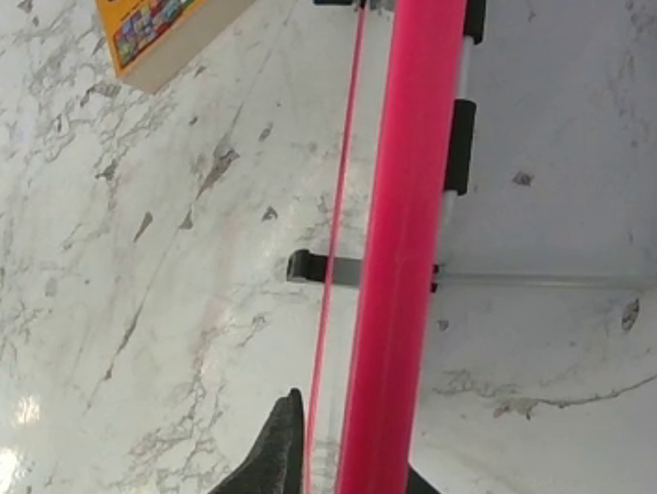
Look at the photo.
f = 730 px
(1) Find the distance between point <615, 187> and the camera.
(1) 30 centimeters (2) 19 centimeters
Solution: (1) 30 centimeters
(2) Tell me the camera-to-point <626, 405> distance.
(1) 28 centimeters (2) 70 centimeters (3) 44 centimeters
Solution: (1) 28 centimeters
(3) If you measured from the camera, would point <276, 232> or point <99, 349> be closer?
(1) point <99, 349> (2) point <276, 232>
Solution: (2) point <276, 232>
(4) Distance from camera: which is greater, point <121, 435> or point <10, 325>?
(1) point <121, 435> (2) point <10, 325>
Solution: (2) point <10, 325>
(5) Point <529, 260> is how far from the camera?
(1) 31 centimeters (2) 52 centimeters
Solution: (1) 31 centimeters
